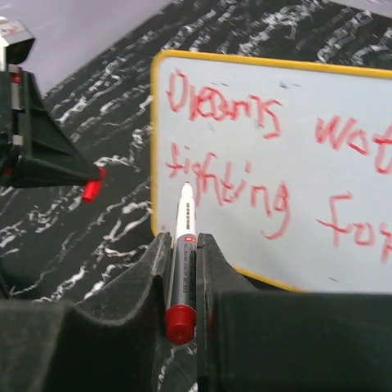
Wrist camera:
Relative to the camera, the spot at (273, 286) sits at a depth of 369 mm.
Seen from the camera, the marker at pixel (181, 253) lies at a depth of 123 mm.
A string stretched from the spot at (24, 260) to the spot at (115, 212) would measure 137 mm.
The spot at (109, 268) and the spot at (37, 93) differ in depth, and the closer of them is the spot at (37, 93).
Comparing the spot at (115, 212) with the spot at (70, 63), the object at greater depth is the spot at (70, 63).
